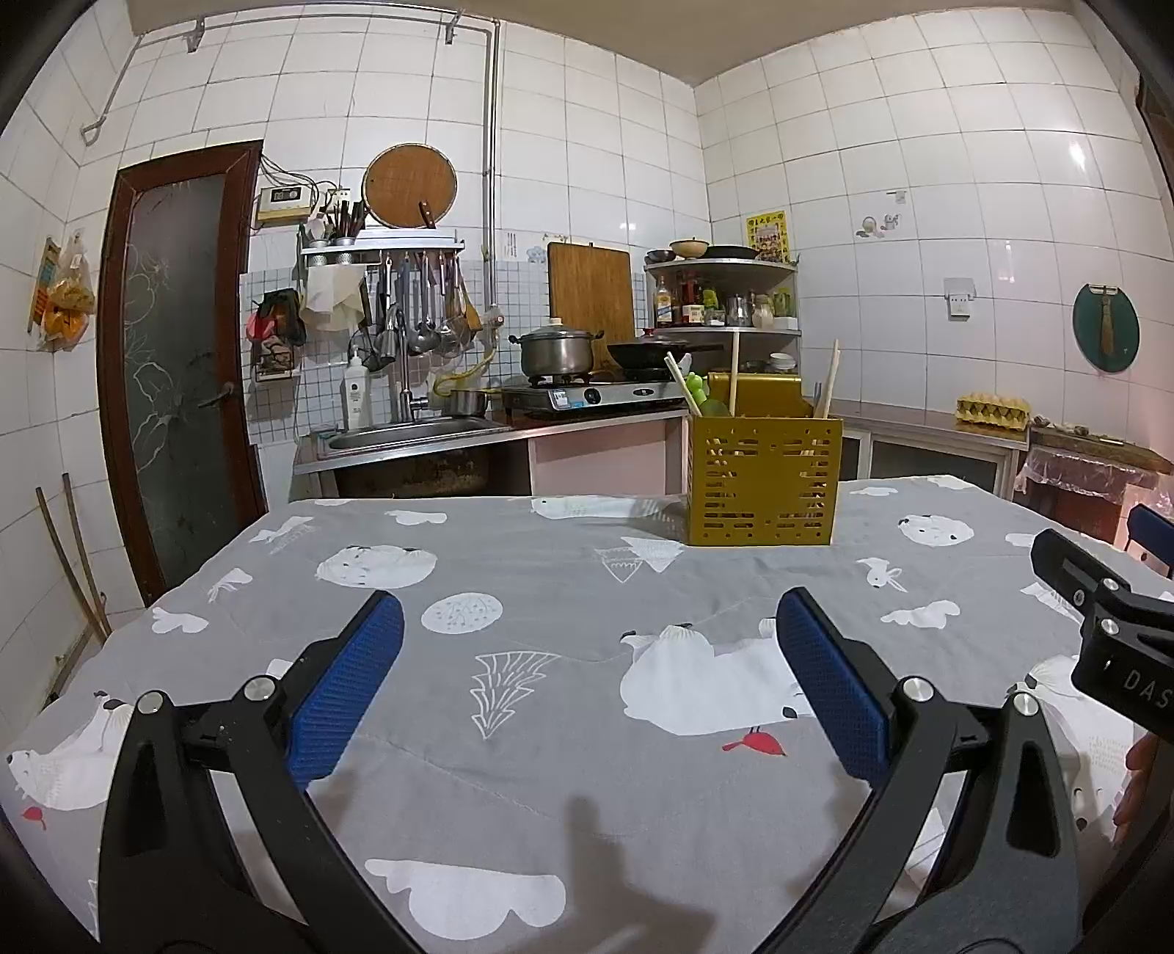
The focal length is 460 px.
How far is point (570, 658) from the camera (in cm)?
27.0
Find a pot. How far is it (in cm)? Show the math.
Location: (556, 349)
Endpoints: (555, 323), (559, 375)
Span in the image = sqrt((559 - 555)^2 + (375 - 323)^2) = 52 px
True span ≈ 17.0 cm
Distance = focal length * true span / span in the image = 460 * 17.0 / 52 = 150.4 cm
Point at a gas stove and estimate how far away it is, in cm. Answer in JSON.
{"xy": [556, 398], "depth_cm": 130.2}
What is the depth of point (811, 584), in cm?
33.6
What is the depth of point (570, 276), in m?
1.798
